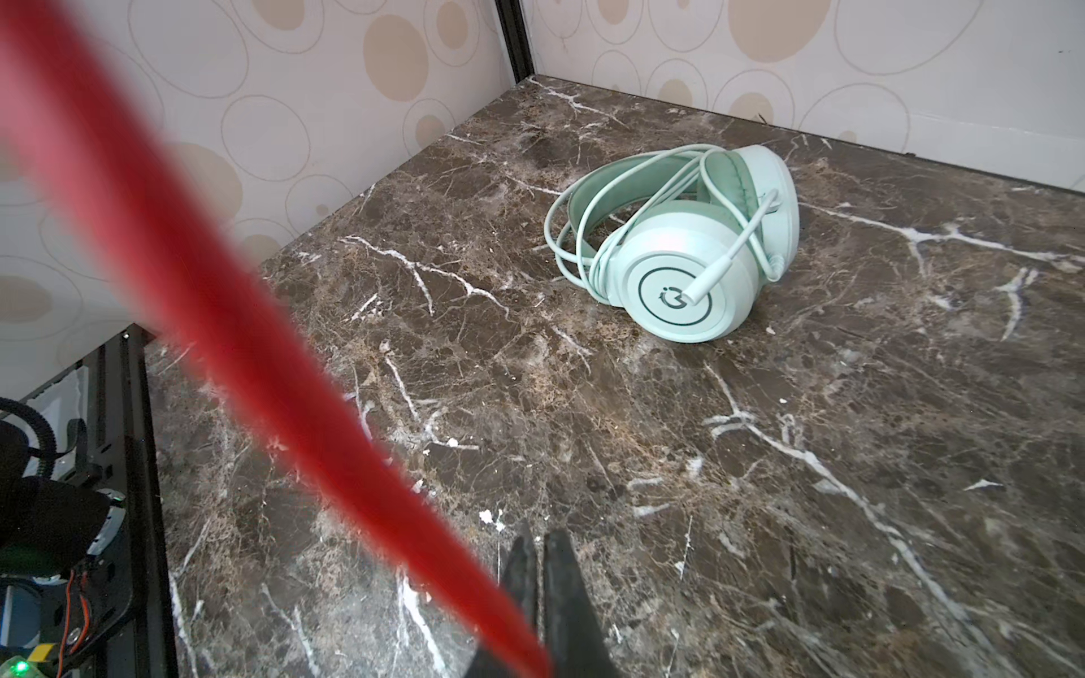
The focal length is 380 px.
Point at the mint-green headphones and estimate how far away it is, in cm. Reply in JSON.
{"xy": [684, 266], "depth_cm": 24.9}
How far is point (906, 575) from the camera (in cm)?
20.1
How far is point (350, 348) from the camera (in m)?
0.400
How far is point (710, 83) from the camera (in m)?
0.497
